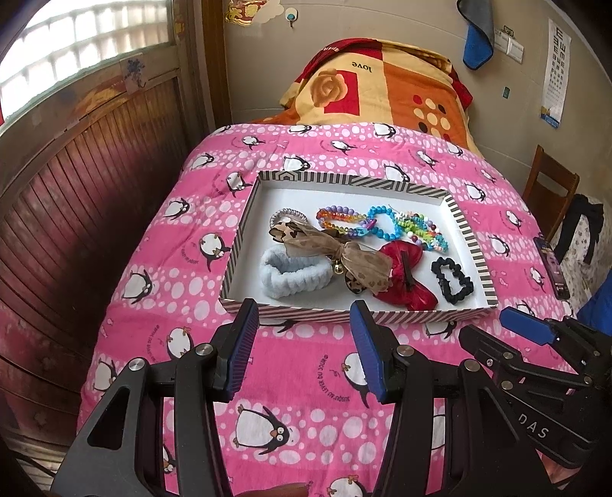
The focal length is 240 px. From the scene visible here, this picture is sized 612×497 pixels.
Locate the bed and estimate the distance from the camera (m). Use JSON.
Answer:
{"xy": [314, 382], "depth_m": 0.206}

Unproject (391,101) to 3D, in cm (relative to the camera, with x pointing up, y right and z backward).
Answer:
(38.7, 23.0, -49.3)

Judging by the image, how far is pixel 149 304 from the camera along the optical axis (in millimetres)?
243

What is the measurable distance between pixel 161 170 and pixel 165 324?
451 mm

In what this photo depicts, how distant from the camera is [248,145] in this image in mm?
455

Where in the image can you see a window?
(77,50)

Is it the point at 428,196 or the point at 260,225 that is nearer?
the point at 260,225

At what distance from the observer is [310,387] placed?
203 millimetres

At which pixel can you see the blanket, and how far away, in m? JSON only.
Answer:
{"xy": [382, 88], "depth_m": 0.493}

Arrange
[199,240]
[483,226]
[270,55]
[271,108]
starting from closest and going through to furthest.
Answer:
1. [199,240]
2. [483,226]
3. [270,55]
4. [271,108]

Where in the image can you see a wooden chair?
(551, 190)

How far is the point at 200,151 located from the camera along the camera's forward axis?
0.44 m

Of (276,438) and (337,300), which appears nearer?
(276,438)

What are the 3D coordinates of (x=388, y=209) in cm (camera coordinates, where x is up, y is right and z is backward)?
(6.5, 13.5, -35.3)

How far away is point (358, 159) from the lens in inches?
16.84

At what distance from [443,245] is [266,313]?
262mm

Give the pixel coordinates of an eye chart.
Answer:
(556, 72)

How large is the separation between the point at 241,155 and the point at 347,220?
0.814ft

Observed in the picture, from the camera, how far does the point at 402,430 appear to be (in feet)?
0.15

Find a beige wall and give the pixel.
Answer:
(420, 23)

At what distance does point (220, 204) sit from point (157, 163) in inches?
11.81

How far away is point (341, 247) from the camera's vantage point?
232mm

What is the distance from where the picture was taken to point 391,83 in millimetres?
493
